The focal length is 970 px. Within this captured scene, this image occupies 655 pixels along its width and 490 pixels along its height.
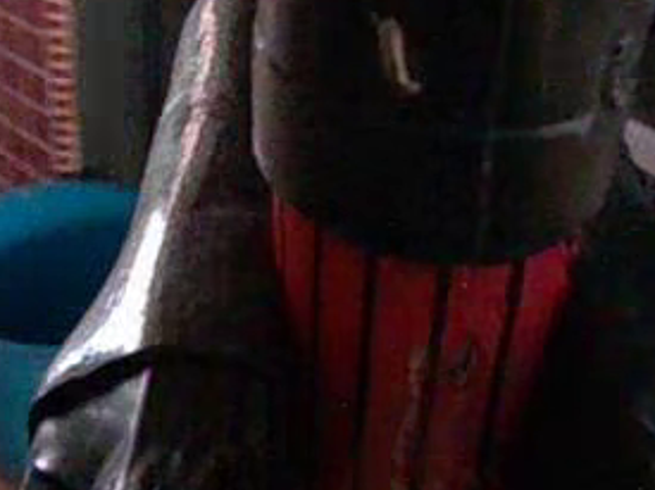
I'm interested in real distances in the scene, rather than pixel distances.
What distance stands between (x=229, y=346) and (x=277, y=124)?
1.4 centimetres

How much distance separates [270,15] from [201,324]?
1.9cm

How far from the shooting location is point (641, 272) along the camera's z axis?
0.070 meters

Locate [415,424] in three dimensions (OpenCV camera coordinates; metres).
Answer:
(0.006, 0.012, 0.068)

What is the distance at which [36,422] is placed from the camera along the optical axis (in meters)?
0.066

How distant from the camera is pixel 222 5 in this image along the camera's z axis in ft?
0.276

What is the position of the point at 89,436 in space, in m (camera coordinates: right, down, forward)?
(-0.014, 0.011, 0.059)

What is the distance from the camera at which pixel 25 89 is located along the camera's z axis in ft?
3.548

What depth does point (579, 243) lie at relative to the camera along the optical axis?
68 mm

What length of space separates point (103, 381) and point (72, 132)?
1062 millimetres

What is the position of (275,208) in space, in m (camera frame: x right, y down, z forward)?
(-0.004, -0.003, 0.065)

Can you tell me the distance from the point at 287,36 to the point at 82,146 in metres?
1.084

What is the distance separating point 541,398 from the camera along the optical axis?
0.232 feet

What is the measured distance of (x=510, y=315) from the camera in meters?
0.062

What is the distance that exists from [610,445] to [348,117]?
2.7 cm

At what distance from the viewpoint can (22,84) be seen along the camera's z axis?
3.544 ft

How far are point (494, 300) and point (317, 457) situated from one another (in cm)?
2.0

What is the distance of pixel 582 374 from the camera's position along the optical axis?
6.7 cm
